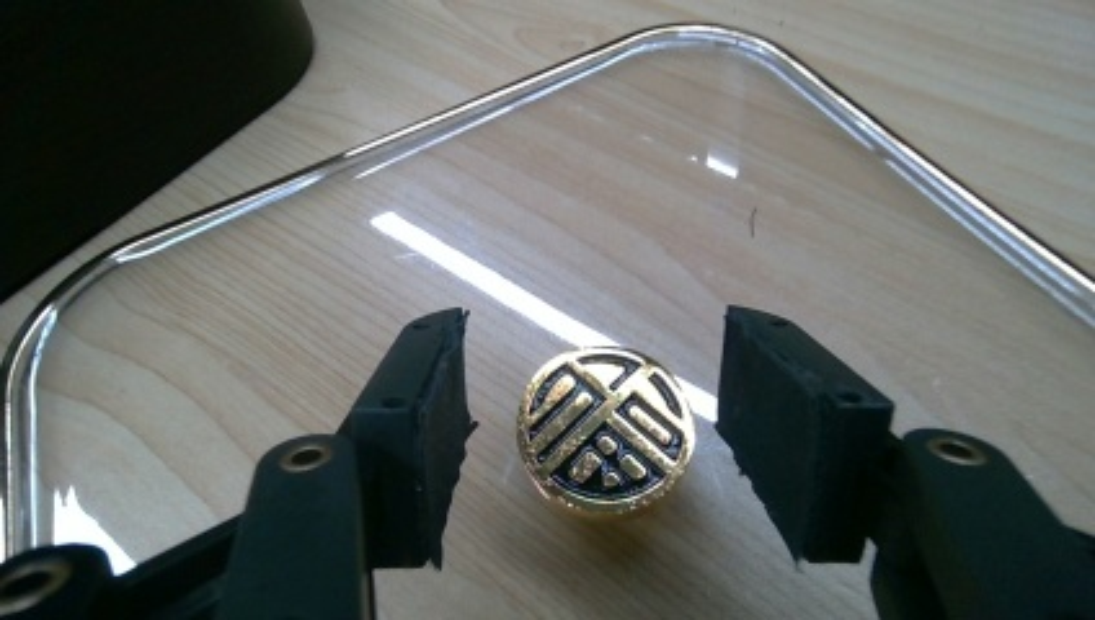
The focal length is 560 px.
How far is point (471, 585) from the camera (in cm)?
11.6
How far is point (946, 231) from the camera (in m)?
0.155
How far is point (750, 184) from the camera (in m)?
0.167
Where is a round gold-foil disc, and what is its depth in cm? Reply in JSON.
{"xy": [605, 430], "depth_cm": 10.3}
